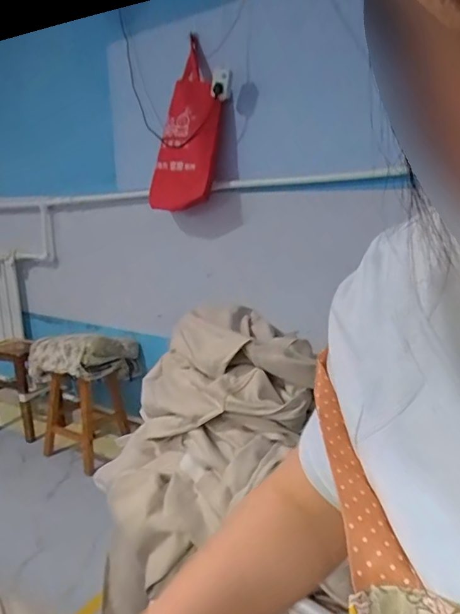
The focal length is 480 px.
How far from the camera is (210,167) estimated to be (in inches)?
62.72

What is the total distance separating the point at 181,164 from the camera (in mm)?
1631

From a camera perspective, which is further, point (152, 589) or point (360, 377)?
point (152, 589)

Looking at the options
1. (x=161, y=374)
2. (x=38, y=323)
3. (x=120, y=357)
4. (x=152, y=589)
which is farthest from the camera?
(x=38, y=323)

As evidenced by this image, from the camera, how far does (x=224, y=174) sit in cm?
162.3

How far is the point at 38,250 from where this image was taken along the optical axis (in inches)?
88.82

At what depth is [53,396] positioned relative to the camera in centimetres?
202.1

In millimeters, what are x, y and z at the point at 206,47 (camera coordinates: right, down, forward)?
(-74, -813, 1520)

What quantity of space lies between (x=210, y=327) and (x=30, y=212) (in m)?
1.55

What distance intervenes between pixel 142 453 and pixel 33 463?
122.5cm

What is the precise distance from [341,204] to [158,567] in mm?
1375

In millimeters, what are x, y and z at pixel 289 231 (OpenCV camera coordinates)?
(214, -273, 1740)

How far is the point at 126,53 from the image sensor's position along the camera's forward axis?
168.9cm

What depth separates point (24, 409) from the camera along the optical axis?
6.900ft

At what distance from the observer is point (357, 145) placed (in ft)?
6.10

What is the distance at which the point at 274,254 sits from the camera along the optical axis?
68.18 inches

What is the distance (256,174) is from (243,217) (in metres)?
0.15

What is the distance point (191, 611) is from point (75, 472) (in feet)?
5.40

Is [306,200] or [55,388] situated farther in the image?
[55,388]

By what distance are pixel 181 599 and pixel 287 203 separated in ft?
4.96

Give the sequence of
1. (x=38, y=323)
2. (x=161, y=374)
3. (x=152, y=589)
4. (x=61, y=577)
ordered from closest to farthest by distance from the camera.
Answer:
(x=152, y=589) → (x=161, y=374) → (x=61, y=577) → (x=38, y=323)

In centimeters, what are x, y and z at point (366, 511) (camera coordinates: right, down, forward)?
(6.4, 9.6, 22.8)

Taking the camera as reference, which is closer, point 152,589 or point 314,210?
point 152,589
